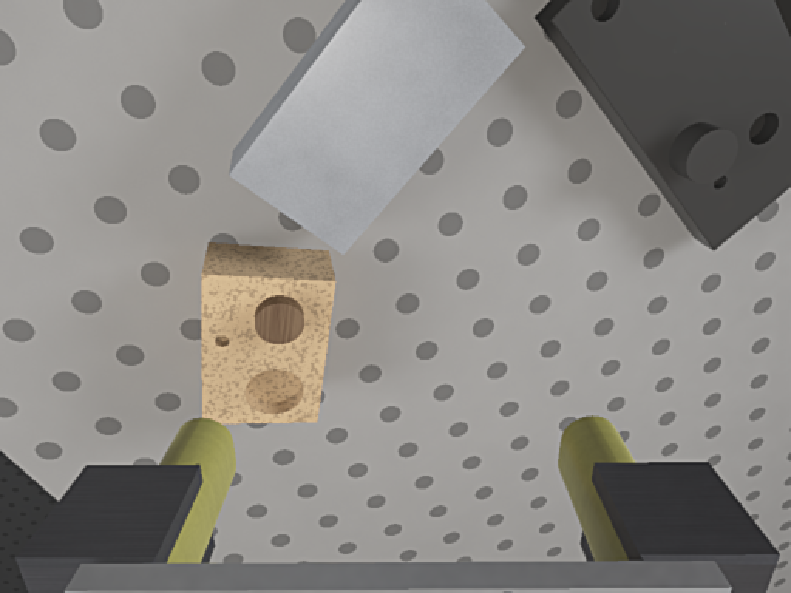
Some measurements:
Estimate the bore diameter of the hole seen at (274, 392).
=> 2.8 centimetres
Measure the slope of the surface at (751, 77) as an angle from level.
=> 0 deg
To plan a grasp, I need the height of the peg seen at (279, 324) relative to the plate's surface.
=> 0.7 centimetres
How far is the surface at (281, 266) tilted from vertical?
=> 0 deg
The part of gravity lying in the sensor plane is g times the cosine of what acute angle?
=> 57 deg
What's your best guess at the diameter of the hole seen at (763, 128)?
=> 1.6 centimetres
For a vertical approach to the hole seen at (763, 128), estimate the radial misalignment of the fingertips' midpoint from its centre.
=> 21.3 centimetres
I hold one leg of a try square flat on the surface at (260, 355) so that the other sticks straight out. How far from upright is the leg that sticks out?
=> 0 deg
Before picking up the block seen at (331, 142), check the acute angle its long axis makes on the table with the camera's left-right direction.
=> 48 deg
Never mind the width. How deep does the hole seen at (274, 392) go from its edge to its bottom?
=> 0.9 centimetres
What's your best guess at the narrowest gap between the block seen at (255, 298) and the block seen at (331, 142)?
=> 1.4 centimetres
